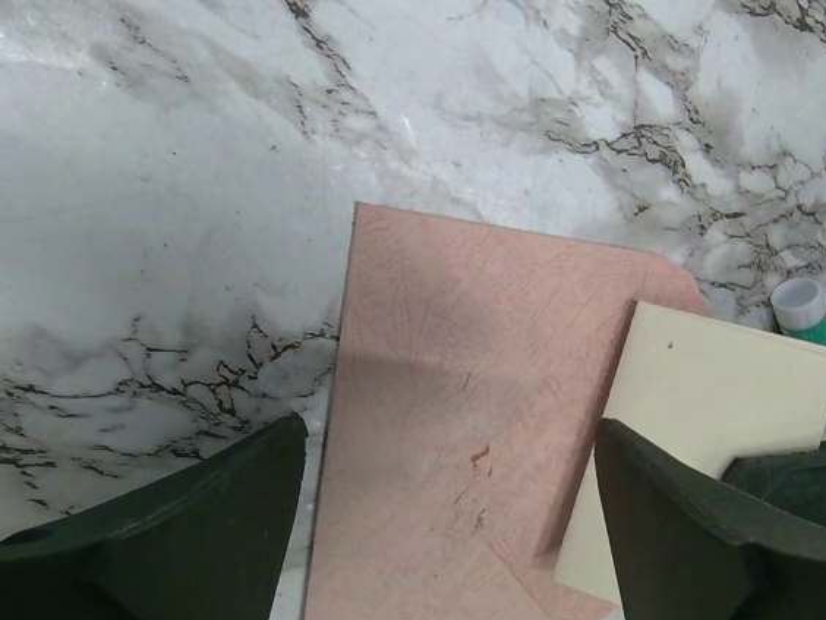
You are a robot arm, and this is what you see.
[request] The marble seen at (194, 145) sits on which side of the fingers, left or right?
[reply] left
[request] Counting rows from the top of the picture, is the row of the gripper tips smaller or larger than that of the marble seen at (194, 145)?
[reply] larger
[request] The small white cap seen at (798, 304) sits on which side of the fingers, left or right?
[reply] right
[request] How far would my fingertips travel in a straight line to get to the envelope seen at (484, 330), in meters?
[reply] 0.038 m
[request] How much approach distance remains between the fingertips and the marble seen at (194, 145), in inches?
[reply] 1.2 in
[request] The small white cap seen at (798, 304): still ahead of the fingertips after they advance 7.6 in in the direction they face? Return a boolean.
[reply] false
